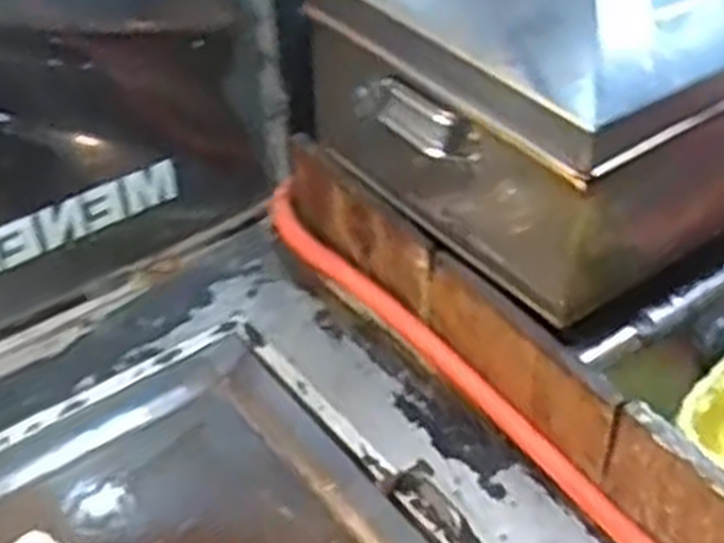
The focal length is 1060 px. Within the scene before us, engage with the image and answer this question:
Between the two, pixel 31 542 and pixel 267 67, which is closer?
pixel 31 542

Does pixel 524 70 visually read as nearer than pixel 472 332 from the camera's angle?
Yes

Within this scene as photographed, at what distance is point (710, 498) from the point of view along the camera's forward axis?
25.60 inches

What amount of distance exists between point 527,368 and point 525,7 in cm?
25.3

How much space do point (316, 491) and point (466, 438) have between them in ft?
0.41

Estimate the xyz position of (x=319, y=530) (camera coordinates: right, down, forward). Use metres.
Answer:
(-0.031, 0.193, 0.797)

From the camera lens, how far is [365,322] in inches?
36.84

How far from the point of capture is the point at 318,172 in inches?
36.55

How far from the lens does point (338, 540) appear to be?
789mm

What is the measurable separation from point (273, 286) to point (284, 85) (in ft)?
0.58

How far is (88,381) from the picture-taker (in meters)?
0.90

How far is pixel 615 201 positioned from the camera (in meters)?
0.84

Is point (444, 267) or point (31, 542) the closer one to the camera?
point (31, 542)

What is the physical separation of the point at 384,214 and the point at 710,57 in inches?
11.74

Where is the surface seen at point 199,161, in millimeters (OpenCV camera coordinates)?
(-285, -195, 1929)

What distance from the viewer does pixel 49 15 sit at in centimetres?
182.2

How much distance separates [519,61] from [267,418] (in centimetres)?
35.7

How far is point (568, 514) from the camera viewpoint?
77.2 cm

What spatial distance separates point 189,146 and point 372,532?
1285mm

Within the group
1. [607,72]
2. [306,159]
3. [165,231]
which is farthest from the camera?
[165,231]

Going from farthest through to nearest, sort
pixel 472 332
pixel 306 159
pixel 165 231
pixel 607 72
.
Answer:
pixel 165 231, pixel 306 159, pixel 472 332, pixel 607 72

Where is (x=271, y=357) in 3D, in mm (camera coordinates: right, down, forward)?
(-75, 73, 908)

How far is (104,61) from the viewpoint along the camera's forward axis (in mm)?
1865
